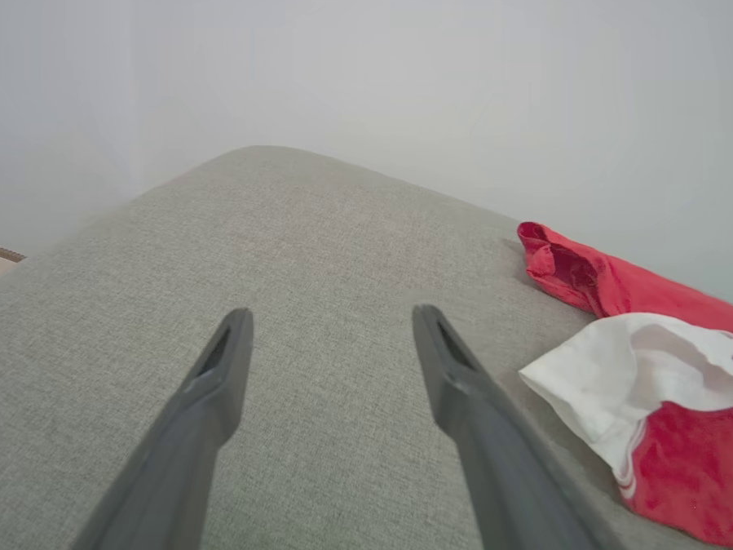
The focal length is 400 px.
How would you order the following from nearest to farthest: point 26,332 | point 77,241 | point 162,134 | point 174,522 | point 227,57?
1. point 174,522
2. point 26,332
3. point 77,241
4. point 227,57
5. point 162,134

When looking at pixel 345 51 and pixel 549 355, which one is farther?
pixel 345 51

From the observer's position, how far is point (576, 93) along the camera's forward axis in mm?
547

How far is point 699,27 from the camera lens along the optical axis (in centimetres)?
48.3

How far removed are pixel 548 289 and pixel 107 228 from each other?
350 mm

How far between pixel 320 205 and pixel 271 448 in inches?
9.06

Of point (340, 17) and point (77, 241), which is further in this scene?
point (340, 17)

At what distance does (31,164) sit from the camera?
56.1cm

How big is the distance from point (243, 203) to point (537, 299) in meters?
0.26

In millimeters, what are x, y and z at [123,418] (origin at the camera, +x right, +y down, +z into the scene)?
(-123, 73, 193)

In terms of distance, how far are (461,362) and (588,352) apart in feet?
0.61

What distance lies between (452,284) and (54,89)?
0.66 meters

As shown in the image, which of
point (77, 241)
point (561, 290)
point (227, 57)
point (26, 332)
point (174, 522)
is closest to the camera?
point (174, 522)

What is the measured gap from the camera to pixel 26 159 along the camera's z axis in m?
0.55

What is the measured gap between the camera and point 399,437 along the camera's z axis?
0.22 metres

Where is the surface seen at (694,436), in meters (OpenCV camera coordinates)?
(0.187, 0.092, 0.237)

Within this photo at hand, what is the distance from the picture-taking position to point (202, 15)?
0.58 m

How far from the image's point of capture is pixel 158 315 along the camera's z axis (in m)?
0.24

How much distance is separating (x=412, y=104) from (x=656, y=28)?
0.32m

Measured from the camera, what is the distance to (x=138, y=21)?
0.61 metres

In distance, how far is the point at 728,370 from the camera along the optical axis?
0.21 m

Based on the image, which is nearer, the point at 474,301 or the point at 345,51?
the point at 474,301

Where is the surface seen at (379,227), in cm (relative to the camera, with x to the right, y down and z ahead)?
(1.1, -4.4, 36.3)
